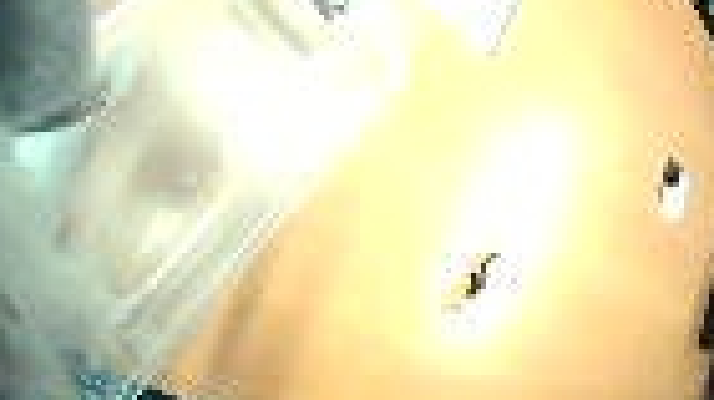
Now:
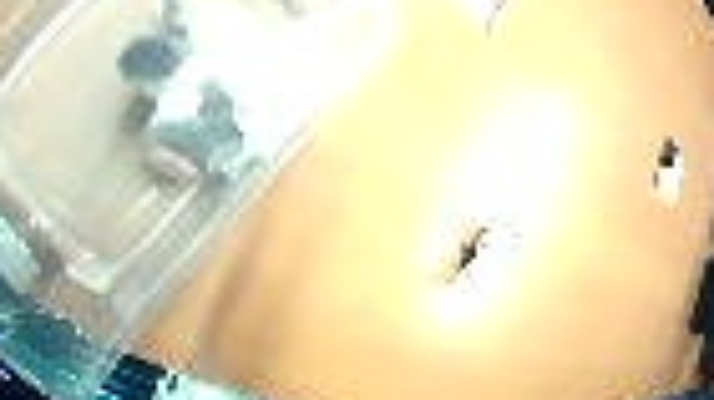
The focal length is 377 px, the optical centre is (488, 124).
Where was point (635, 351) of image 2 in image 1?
[643, 371]
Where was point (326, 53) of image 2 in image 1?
[333, 89]
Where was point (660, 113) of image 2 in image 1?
[663, 133]
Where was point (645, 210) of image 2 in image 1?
[650, 230]
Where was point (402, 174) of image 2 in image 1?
[409, 205]
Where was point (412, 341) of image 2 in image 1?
[421, 369]
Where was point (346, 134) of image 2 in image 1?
[353, 167]
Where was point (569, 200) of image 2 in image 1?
[574, 224]
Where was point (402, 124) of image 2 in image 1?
[408, 156]
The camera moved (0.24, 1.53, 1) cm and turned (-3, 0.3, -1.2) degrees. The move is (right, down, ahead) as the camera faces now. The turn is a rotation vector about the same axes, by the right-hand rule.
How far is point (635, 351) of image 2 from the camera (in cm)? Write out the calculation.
Match in image 1: (643, 371)
Lens distortion: too large to triangulate
Depth by eye ≈ 93.0 cm
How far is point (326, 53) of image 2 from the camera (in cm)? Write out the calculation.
Match in image 1: (333, 89)
Lens distortion: too large to triangulate
Depth by eye ≈ 42.6 cm
